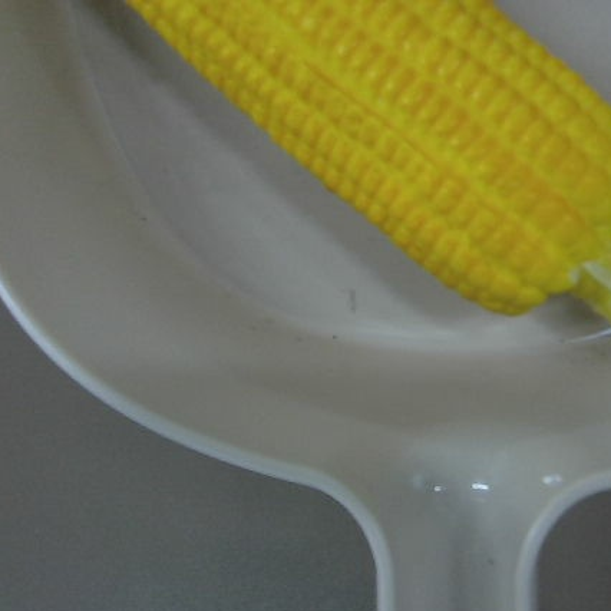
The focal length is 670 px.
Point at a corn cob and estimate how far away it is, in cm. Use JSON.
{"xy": [425, 108], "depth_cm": 13.3}
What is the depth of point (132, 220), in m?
0.18
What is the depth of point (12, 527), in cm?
27.1
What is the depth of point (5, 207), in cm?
14.8
